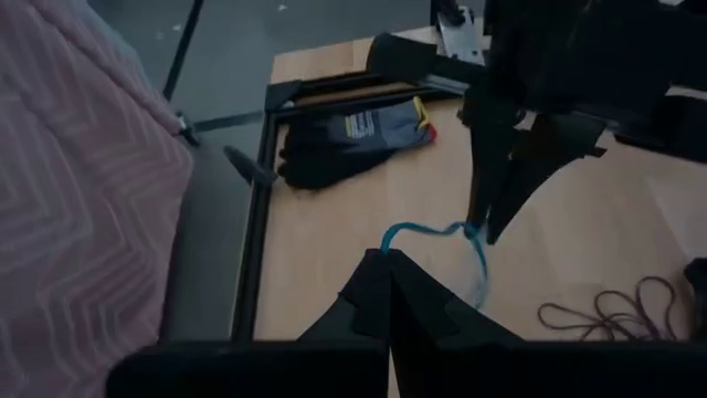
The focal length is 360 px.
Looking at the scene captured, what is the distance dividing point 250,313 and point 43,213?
26.40 inches

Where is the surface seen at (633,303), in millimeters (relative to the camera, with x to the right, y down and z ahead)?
(278, 101, 354)

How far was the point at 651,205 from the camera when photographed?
1.314 ft

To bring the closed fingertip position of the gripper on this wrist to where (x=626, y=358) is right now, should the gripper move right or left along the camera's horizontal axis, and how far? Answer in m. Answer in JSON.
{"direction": "right", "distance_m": 0.017}

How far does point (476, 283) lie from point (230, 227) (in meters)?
1.085

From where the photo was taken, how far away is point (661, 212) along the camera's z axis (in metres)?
0.394

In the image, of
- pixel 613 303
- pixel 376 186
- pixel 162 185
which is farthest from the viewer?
pixel 162 185

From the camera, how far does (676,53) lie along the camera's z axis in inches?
4.80

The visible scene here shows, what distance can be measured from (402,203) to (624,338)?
0.267 meters

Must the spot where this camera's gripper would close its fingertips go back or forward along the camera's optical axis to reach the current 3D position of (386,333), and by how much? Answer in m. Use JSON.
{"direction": "back", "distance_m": 0.049}

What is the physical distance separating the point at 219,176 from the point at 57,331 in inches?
30.56

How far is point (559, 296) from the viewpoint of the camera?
1.216 feet

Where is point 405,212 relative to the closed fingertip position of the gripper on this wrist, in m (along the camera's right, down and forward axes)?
(0.054, -0.006, 0.347)

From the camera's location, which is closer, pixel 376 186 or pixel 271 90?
pixel 376 186

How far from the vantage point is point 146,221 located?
109.3cm

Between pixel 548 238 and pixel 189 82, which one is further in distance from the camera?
pixel 189 82

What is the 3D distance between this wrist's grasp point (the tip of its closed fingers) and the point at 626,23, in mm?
116

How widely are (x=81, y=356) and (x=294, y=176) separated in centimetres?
78.2

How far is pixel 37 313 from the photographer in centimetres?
74.8

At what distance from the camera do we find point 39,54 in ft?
2.639

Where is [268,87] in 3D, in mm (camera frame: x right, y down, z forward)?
(-146, -192, 600)

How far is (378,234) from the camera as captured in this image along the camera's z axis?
0.449m

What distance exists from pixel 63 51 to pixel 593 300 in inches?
45.52

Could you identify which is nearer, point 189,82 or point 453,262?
point 453,262

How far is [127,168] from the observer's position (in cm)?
103.2

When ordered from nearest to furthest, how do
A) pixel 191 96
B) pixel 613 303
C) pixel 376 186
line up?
pixel 613 303 < pixel 376 186 < pixel 191 96

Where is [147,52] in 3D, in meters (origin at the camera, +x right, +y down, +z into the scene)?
(-1.255, -0.901, 2.133)
